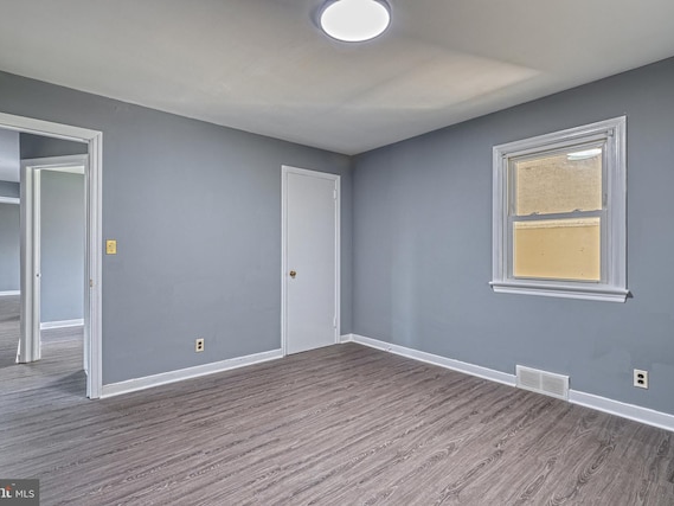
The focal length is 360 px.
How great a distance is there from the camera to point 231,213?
3779 mm

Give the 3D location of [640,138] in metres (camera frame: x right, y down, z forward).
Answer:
(2.17, -0.82, 2.56)

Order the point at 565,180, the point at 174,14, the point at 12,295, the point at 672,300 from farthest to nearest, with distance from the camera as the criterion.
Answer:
the point at 12,295 → the point at 565,180 → the point at 672,300 → the point at 174,14

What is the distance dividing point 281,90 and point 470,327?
2811 mm

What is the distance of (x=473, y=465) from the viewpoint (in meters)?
2.08

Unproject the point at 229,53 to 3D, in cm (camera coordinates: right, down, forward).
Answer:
(-70, -130, 232)

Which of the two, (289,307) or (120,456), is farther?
(289,307)

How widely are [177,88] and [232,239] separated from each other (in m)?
1.52

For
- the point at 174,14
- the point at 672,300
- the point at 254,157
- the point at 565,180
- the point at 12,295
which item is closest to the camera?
the point at 174,14

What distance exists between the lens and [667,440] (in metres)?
2.30

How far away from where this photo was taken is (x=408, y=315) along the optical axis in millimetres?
4170

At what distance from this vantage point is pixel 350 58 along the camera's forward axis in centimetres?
239

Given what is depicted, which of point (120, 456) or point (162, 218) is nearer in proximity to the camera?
point (120, 456)

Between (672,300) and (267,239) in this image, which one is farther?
(267,239)

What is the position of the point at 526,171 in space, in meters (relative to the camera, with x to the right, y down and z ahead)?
(1.72, -0.74, 3.23)

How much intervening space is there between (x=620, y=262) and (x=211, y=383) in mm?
3540

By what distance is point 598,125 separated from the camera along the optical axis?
8.93ft

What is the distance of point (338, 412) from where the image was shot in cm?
274

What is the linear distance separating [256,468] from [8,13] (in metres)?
2.86

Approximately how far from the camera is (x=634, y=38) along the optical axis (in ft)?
7.13

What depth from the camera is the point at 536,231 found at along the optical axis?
3160 mm

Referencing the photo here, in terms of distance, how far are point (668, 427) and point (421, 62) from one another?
3009 mm

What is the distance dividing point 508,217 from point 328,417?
2.36 meters
